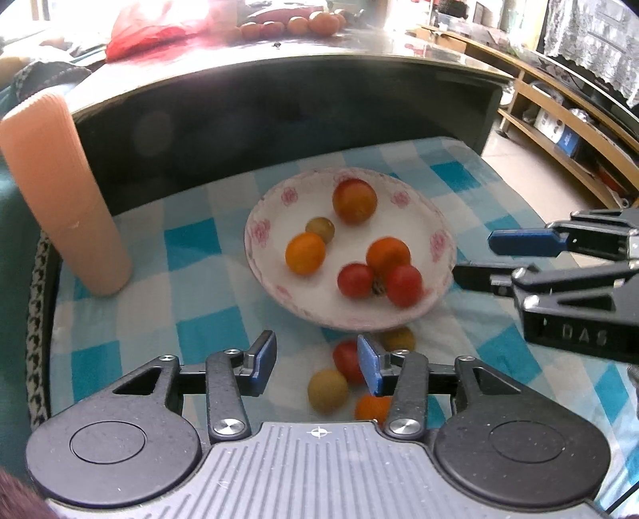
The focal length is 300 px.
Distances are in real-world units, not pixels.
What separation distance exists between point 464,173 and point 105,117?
428mm

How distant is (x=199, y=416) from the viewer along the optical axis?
0.593 ft

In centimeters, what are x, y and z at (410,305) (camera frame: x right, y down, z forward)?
(6.8, 2.6, 21.6)

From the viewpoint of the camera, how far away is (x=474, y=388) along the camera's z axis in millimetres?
70

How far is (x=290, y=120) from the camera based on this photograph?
29.6 cm

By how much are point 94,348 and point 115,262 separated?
0.256 feet

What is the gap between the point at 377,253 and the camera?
0.231 m

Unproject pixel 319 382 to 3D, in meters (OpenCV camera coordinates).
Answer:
(0.000, 0.073, 0.185)

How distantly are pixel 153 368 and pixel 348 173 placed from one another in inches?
10.46

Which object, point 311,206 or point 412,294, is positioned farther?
point 311,206

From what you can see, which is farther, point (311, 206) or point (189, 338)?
point (311, 206)

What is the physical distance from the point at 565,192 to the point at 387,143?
3.525 ft

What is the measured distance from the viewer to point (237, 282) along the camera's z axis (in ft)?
0.822

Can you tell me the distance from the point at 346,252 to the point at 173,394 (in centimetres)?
20.9

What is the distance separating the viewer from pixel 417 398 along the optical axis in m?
0.071

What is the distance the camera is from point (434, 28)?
3.916 ft

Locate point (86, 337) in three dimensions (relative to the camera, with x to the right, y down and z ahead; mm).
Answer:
(-207, 59, 202)

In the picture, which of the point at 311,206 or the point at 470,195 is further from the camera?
the point at 470,195

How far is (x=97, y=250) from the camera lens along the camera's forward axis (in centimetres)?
19.3

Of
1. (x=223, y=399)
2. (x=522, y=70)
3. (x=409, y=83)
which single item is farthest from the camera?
(x=522, y=70)

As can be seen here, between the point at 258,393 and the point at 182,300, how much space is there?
0.164 m

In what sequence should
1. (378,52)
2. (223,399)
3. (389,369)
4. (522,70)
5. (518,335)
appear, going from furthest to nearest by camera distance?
(522,70)
(378,52)
(518,335)
(389,369)
(223,399)

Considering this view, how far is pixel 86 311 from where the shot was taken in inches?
8.53
